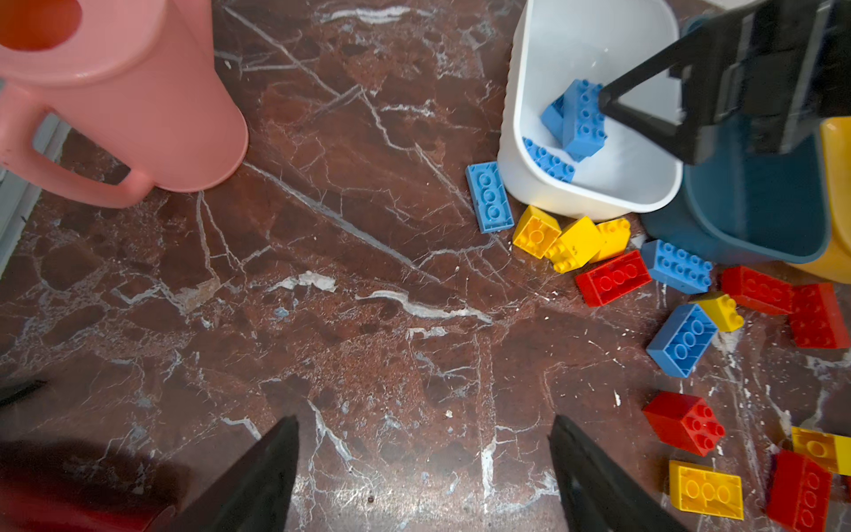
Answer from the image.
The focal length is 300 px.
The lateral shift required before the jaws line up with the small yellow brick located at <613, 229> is 18.3 cm to the right.
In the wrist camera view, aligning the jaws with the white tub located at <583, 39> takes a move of 19.5 cm to the right and 15.3 cm up.
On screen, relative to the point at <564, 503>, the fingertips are higher.
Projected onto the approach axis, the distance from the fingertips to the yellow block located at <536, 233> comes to 20.3 cm.
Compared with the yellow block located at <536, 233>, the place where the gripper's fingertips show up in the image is lower.
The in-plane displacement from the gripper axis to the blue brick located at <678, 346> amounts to 24.8 cm to the right and 10.8 cm down.
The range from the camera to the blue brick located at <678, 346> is 28.8 cm.
